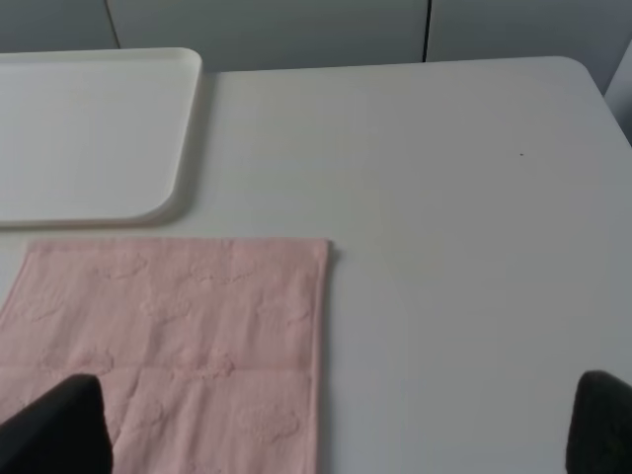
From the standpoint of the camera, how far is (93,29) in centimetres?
71.8

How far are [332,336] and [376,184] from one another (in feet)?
0.517

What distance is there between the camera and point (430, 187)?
518 mm

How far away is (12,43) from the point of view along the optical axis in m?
0.735

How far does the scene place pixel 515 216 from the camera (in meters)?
0.494

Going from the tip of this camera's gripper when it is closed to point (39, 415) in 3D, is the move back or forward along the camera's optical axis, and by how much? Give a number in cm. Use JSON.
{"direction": "back", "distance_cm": 2.4}

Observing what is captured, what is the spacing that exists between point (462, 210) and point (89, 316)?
301 millimetres

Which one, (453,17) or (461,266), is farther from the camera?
(453,17)

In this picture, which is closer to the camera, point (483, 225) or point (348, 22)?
point (483, 225)

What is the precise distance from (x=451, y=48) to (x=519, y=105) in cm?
17.6

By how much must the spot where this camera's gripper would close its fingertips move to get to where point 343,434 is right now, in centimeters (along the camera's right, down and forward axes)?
(1.3, 9.2, 25.6)

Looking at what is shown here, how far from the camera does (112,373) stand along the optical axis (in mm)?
402

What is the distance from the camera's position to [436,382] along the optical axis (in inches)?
15.66

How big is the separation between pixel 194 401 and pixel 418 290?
177mm

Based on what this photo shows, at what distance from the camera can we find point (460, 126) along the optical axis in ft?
1.866

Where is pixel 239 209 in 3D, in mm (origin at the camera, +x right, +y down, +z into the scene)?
(-66, -24, 504)

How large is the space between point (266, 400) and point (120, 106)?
355mm

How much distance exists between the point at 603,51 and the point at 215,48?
46.7 cm

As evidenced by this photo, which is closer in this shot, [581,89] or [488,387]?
[488,387]

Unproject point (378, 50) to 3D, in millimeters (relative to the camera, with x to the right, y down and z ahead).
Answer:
(73, -228, 732)

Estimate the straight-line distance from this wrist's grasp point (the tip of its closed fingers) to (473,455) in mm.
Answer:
281

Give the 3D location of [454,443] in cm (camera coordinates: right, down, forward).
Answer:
(8.3, 12.5, 37.1)

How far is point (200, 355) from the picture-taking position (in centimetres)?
40.6

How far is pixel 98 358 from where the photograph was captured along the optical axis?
409 millimetres

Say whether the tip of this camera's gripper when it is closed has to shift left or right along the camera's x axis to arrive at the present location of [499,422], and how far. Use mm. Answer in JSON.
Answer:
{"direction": "right", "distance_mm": 111}
